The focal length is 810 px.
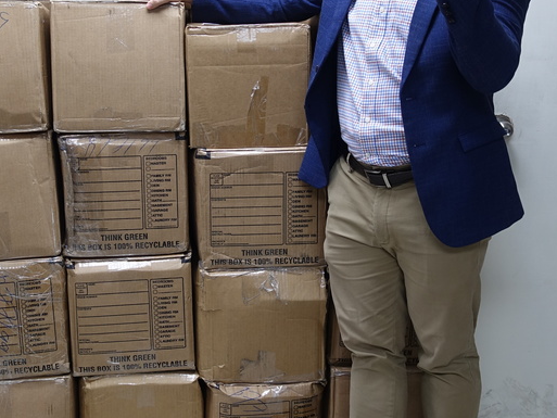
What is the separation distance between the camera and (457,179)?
1679 mm

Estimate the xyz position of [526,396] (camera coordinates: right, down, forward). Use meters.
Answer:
(0.69, 0.52, 2.34)

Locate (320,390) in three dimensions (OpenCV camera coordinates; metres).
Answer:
(0.11, 0.46, 2.09)

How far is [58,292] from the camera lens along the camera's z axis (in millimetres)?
1970

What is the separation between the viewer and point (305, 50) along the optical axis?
192 cm

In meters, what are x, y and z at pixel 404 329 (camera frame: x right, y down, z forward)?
(0.29, 0.28, 1.93)

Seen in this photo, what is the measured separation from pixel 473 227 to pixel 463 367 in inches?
14.7

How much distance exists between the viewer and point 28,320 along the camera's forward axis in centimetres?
197

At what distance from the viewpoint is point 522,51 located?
2158mm

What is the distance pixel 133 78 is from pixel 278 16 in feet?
1.28

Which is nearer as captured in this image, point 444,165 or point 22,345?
point 444,165

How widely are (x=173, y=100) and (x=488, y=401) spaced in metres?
1.23

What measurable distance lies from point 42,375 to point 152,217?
1.55 feet

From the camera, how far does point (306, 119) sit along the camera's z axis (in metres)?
1.92

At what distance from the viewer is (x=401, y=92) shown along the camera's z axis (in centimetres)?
165

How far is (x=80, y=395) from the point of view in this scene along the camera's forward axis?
206 cm

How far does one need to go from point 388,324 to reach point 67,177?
2.72 ft

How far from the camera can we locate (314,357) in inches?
80.9

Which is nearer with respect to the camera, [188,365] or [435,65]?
[435,65]

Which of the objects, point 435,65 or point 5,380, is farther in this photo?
point 5,380

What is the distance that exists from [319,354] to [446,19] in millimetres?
951
